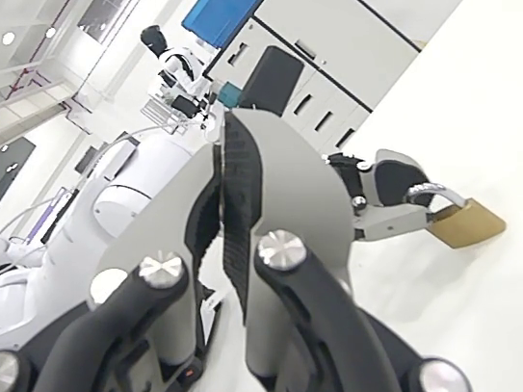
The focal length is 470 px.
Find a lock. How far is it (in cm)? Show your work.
Location: (465, 223)
Edges: (437, 237), (465, 198)
Apparent size = √((465 − 437)² + (237 − 198)²) = 48 px
True size ≈ 3.2 cm
Distance = focal length × true size ÷ apparent size = 470 × 3.2 ÷ 48 = 31.3 cm
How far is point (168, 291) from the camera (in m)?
0.082
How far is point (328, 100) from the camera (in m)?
1.655
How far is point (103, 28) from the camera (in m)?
5.525
